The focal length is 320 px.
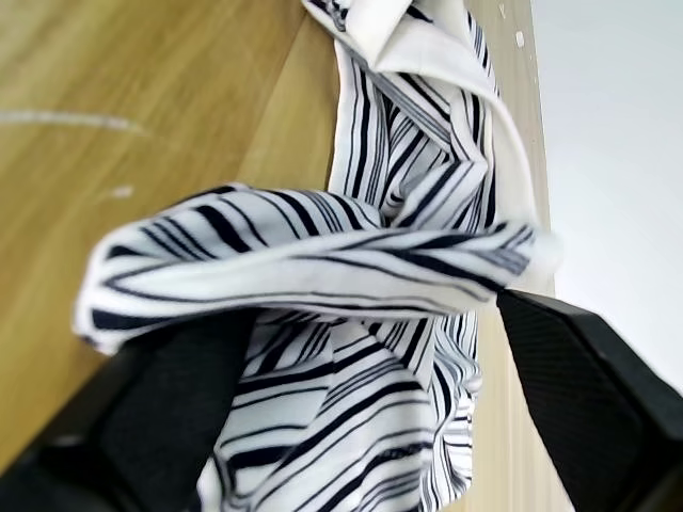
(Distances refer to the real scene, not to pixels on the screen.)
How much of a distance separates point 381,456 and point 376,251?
0.088m

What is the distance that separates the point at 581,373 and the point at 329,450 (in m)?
0.080

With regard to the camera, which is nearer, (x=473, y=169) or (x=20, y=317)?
(x=20, y=317)

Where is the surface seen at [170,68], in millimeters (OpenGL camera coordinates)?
(-52, 59, -92)

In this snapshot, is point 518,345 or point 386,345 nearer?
point 518,345

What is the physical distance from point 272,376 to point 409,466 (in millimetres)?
74

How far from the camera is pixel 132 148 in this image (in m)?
0.084

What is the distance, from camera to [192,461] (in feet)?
0.223

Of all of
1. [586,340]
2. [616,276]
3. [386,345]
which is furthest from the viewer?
[616,276]

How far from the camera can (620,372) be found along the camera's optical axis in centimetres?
5.5

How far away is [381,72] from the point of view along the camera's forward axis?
0.440ft

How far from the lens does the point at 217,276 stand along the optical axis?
67 mm

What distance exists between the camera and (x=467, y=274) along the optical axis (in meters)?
0.080

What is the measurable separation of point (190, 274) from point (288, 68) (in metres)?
0.099

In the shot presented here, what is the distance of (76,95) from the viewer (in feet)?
0.247

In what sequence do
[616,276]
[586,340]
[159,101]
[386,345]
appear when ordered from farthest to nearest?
1. [616,276]
2. [386,345]
3. [159,101]
4. [586,340]

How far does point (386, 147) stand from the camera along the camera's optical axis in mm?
137

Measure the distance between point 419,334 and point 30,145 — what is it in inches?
5.36

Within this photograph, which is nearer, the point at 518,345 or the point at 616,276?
the point at 518,345

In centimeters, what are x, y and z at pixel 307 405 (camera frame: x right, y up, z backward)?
(-1.4, -4.2, -10.3)

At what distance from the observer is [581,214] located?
22.22 inches

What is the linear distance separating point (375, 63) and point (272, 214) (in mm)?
86

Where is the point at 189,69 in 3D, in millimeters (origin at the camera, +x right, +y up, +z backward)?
(-48, 61, -96)
